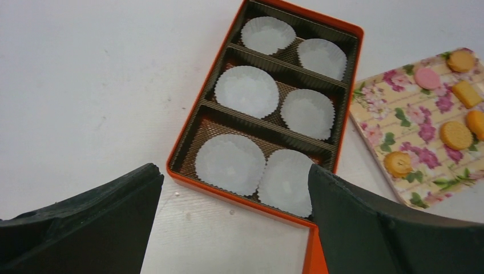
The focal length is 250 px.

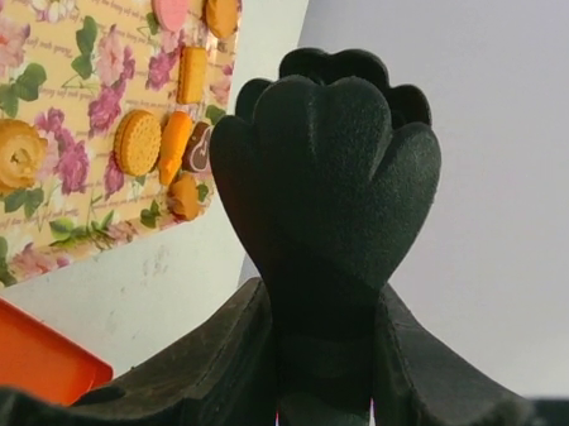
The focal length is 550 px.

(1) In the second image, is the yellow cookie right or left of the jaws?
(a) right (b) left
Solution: b
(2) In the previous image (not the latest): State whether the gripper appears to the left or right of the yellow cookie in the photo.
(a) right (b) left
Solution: b
